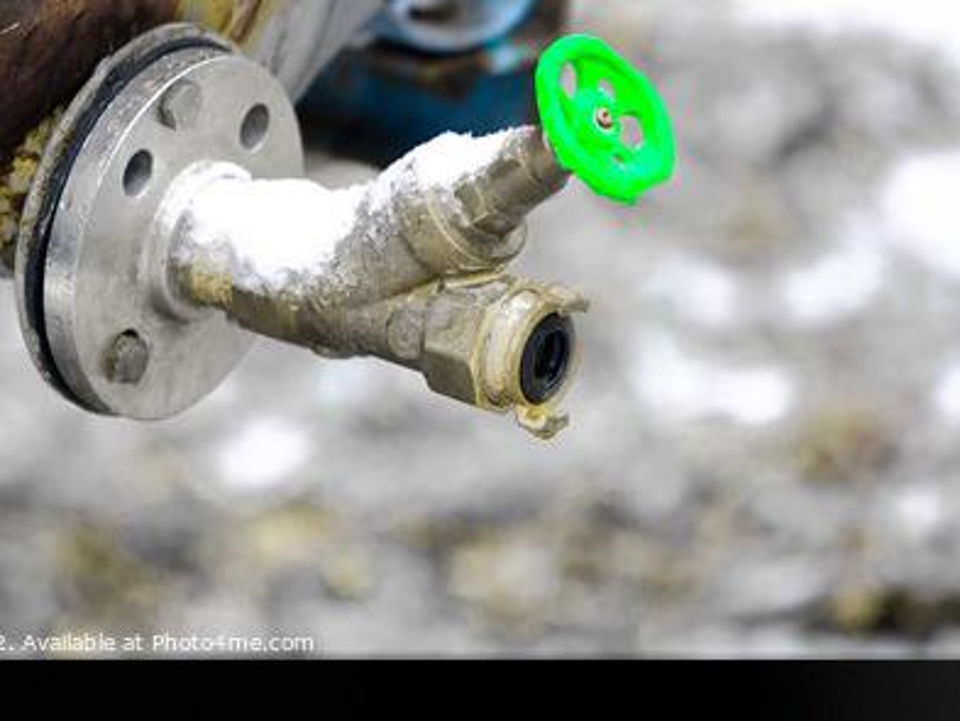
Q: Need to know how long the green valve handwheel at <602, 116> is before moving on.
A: Around 6.3 cm, longest side.
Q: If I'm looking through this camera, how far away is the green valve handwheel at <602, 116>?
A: 94.0 cm, roughly.
